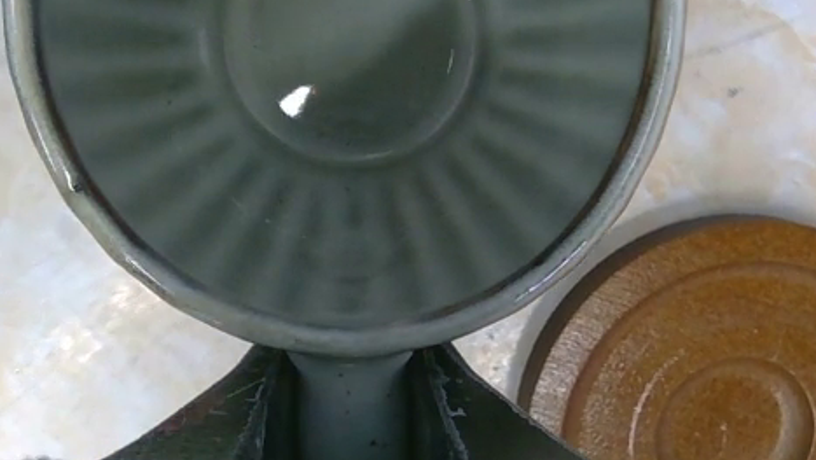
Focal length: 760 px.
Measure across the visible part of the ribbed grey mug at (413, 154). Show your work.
Physical size ≈ 8.6 cm
Opposite edges: (42, 154), (650, 154)
Size in pixels = 650 - 42 = 608 px
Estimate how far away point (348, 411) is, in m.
0.098
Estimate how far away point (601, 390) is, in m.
0.184
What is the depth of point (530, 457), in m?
0.077
